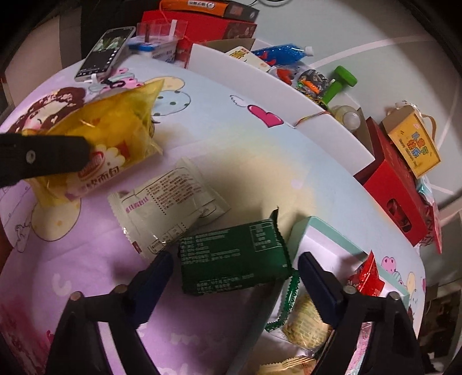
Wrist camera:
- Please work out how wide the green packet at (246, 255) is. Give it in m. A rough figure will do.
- approx. 0.04 m
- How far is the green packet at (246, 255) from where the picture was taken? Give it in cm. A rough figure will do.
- approx. 11 cm
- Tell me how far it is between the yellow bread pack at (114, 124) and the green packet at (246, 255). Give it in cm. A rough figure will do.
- approx. 11 cm
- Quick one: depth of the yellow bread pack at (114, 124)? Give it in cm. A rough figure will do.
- approx. 7 cm
